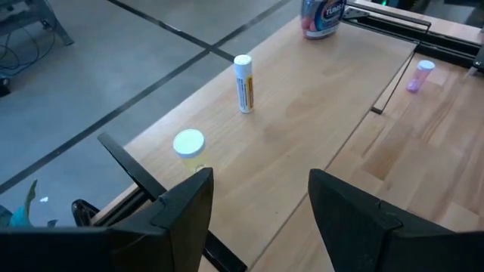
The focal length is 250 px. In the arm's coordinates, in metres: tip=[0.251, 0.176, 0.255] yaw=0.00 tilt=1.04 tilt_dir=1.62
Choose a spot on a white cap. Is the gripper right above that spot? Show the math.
White cap: at (189, 142)
Where the gripper would land: (268, 254)
Gap right in the image ≈ -0.061 m
Gap up in the image ≈ 0.074 m
Image right, in the arm's axes = (cos(yaw), sin(yaw)) = (cos(0.00), sin(0.00)) = (1.000, 0.000)
Image up, in the arm's axes = (-sin(yaw), cos(yaw)) = (0.000, 1.000)
Move = gap right × image right + gap up × image up = -0.061 × (1.000, 0.000) + 0.074 × (0.000, 1.000) = (-0.061, 0.074) m
Target = tip + move = (0.251, 0.176) + (-0.061, 0.074) = (0.190, 0.250) m
Length of the move = √((-0.061)² + 0.074²) = 0.096 m
Lined up (within 0.02 m)? 0.096 ≥ 0.02, so no
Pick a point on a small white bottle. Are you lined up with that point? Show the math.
Small white bottle: at (243, 60)
Where the gripper would land: (268, 254)
Gap right in the image ≈ -0.015 m
Gap up in the image ≈ 0.167 m
Image right, in the arm's axes = (cos(yaw), sin(yaw)) = (cos(0.00), sin(0.00)) = (1.000, 0.000)
Image up, in the arm's axes = (-sin(yaw), cos(yaw)) = (0.000, 1.000)
Move = gap right × image right + gap up × image up = -0.015 × (1.000, 0.000) + 0.167 × (0.000, 1.000) = (-0.015, 0.167) m
Target = tip + move = (0.251, 0.176) + (-0.015, 0.167) = (0.236, 0.343) m
Length of the move = √((-0.015)² + 0.167²) = 0.168 m
Lined up (within 0.02 m)? 0.168 ≥ 0.02, so no
